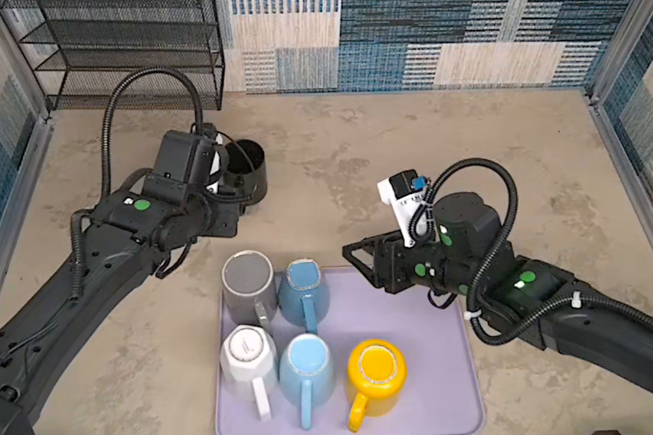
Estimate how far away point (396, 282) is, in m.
0.71
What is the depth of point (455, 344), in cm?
89.0
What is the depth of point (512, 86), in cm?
127.0
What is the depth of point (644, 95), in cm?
111.6
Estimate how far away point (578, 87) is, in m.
1.26
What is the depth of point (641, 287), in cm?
95.1
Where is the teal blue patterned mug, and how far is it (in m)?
(303, 297), 0.848 m
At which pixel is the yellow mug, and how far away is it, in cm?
(378, 369), 77.1 cm
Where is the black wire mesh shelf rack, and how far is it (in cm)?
(103, 22), 112.2 cm
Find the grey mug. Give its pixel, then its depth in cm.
(247, 278), 84.6 cm
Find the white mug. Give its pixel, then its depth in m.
(248, 361), 0.769 m
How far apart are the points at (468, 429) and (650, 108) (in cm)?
69.9
